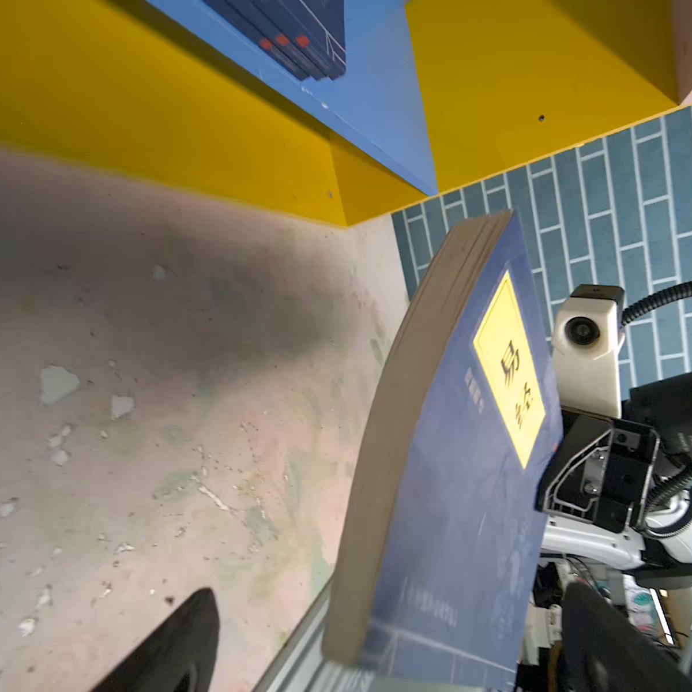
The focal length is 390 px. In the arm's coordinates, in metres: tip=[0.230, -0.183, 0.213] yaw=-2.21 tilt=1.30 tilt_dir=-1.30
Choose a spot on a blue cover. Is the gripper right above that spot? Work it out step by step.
Blue cover: at (463, 546)
Spot straight below the gripper: (385, 603)
Offset right in the image ≈ 0.031 m
Offset up in the image ≈ 0.012 m
Image right, in the arm's axes = (cos(yaw), sin(yaw)) = (cos(-2.21), sin(-2.21)) = (-0.597, -0.803)
Image up, in the arm's axes = (-sin(yaw), cos(yaw)) = (0.803, -0.597)
Move = offset right × image right + offset up × image up = 0.031 × (-0.597, -0.803) + 0.012 × (0.803, -0.597) = (-0.009, -0.032) m
New position = tip + move = (0.230, -0.183) + (-0.009, -0.032) = (0.221, -0.215) m
Length of the move = √((-0.009)² + (-0.032)²) = 0.033 m
Lined up (within 0.02 m)? 0.033 ≥ 0.02, so no
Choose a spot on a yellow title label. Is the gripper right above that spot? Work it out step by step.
Yellow title label: at (501, 344)
Spot straight below the gripper: (385, 603)
Offset right in the image ≈ 0.021 m
Offset up in the image ≈ 0.069 m
Image right, in the arm's axes = (cos(yaw), sin(yaw)) = (cos(-2.21), sin(-2.21)) = (-0.597, -0.803)
Image up, in the arm's axes = (-sin(yaw), cos(yaw)) = (0.803, -0.597)
Move = offset right × image right + offset up × image up = 0.021 × (-0.597, -0.803) + 0.069 × (0.803, -0.597) = (0.043, -0.058) m
New position = tip + move = (0.230, -0.183) + (0.043, -0.058) = (0.273, -0.241) m
Length of the move = √(0.043² + (-0.058)²) = 0.072 m
Lined up (within 0.02 m)? 0.072 ≥ 0.02, so no
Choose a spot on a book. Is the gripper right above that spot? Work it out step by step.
Book: at (467, 358)
Spot straight below the gripper: (385, 603)
Offset right in the image ≈ 0.000 m
Offset up in the image ≈ 0.056 m
Image right, in the arm's axes = (cos(yaw), sin(yaw)) = (cos(-2.21), sin(-2.21)) = (-0.597, -0.803)
Image up, in the arm's axes = (-sin(yaw), cos(yaw)) = (0.803, -0.597)
Move = offset right × image right + offset up × image up = 0.000 × (-0.597, -0.803) + 0.056 × (0.803, -0.597) = (0.045, -0.033) m
New position = tip + move = (0.230, -0.183) + (0.045, -0.033) = (0.275, -0.216) m
Length of the move = √(0.045² + (-0.033)²) = 0.056 m
Lined up (within 0.02 m)? 0.056 ≥ 0.02, so no
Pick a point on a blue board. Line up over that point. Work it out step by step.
Blue board: at (367, 104)
Spot straight below the gripper: (385, 603)
Offset right in the image ≈ 0.079 m, ignoring height (the point only appears left of the landing spot because of the viewpoint)
Offset up in the image ≈ 0.310 m
Image right, in the arm's axes = (cos(yaw), sin(yaw)) = (cos(-2.21), sin(-2.21)) = (-0.597, -0.803)
Image up, in the arm's axes = (-sin(yaw), cos(yaw)) = (0.803, -0.597)
Move = offset right × image right + offset up × image up = 0.079 × (-0.597, -0.803) + 0.310 × (0.803, -0.597) = (0.202, -0.249) m
New position = tip + move = (0.230, -0.183) + (0.202, -0.249) = (0.432, -0.432) m
Length of the move = √(0.202² + (-0.249)²) = 0.321 m
Lined up before the move (within 0.02 m)? 0.321 ≥ 0.02, so no
